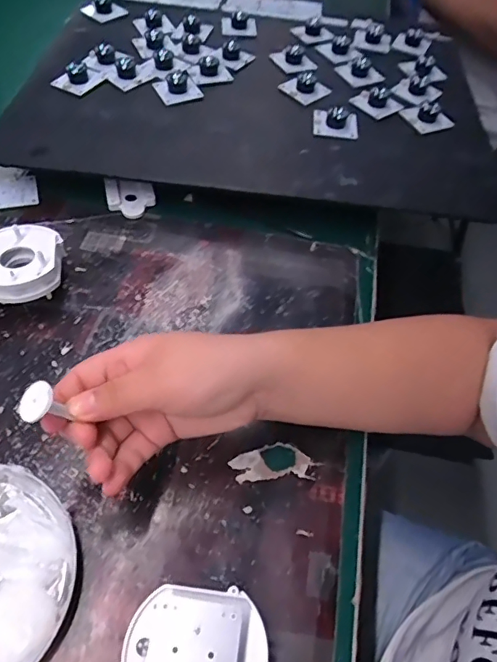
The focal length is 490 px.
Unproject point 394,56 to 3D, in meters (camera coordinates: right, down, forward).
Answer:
(0.188, -0.354, 0.630)

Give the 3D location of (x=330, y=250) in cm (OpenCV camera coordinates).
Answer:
(7.5, -7.3, 44.5)

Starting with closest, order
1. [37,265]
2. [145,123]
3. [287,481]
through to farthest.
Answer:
1. [287,481]
2. [37,265]
3. [145,123]

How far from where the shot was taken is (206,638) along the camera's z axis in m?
0.234

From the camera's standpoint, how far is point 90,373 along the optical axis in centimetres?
27.2

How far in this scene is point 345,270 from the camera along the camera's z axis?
0.432 meters

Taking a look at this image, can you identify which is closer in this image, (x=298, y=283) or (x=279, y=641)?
(x=279, y=641)

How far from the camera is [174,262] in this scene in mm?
427

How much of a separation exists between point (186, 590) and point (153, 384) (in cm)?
11.0

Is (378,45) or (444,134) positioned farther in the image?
(378,45)

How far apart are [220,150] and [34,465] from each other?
31.8 cm

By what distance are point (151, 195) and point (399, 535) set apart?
42.3 cm

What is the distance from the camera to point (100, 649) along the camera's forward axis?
0.263m

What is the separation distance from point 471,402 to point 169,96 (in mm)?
416

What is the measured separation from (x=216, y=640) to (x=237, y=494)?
0.092 meters

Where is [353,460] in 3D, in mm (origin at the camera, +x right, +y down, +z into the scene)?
(71, 88, 331)

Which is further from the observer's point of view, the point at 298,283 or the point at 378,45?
the point at 378,45

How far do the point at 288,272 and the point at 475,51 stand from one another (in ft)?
2.307

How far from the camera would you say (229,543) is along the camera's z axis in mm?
299

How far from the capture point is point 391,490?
806 millimetres

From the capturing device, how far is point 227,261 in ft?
1.416

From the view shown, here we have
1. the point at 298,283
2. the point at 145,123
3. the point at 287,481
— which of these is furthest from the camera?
the point at 145,123

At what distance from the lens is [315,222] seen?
446mm
